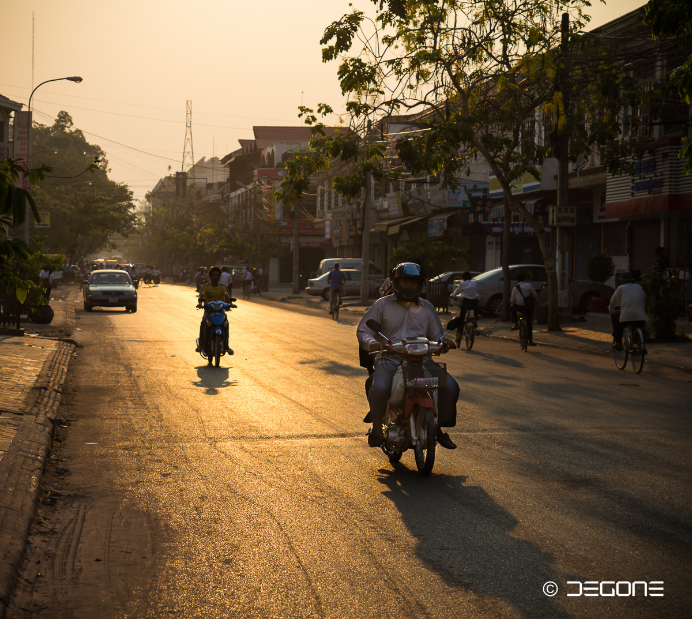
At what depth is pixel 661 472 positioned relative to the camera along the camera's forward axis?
6555mm

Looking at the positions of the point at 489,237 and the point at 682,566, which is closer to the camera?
the point at 682,566

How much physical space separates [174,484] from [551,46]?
674 inches

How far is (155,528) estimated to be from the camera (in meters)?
5.15

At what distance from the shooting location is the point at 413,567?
14.5 feet

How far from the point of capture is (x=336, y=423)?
28.5 ft

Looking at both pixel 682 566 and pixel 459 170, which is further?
pixel 459 170

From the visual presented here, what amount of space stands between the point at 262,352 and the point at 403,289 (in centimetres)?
973

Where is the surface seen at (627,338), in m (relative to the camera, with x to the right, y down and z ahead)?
(4.80, 0.50, 13.89)

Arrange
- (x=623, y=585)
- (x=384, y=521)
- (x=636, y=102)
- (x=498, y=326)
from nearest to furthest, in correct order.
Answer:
(x=623, y=585)
(x=384, y=521)
(x=636, y=102)
(x=498, y=326)

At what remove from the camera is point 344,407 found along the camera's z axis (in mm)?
9680

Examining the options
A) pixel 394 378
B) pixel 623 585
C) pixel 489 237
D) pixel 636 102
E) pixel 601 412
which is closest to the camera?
pixel 623 585

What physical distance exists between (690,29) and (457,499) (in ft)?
25.4

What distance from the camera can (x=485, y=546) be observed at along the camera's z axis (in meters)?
4.74

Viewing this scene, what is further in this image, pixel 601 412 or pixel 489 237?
pixel 489 237

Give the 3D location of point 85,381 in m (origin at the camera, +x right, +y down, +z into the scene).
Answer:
(-3.82, 1.05, 11.94)

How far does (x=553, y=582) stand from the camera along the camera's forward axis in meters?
4.19

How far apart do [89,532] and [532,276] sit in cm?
2280

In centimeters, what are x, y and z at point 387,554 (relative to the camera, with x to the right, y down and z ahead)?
(24, 139, 462)

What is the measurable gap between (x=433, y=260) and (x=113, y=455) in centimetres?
2600

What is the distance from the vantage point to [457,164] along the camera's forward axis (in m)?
22.5

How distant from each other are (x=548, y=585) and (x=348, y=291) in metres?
36.9

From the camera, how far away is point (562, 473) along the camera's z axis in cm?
650
